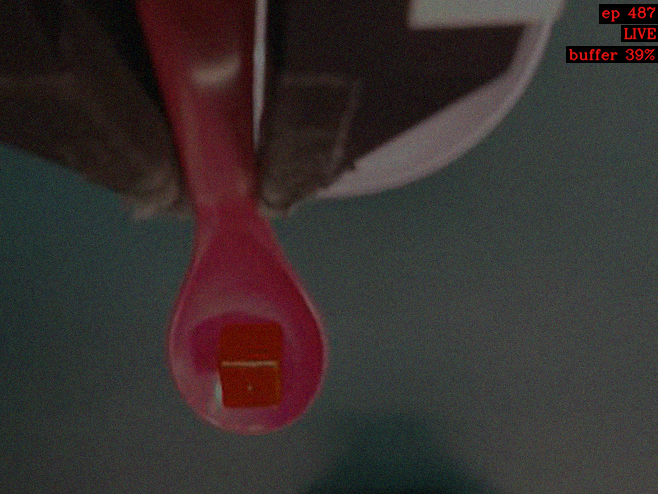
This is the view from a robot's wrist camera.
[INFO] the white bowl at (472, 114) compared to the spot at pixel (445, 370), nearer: The white bowl at (472, 114)
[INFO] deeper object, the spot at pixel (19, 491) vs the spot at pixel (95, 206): The spot at pixel (19, 491)
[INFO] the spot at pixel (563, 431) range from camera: 53.1 cm
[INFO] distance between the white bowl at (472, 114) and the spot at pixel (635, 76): 9.5 cm
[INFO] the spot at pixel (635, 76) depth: 38.4 cm
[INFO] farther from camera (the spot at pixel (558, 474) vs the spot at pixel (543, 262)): The spot at pixel (558, 474)
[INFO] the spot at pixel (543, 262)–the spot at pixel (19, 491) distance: 36.1 cm
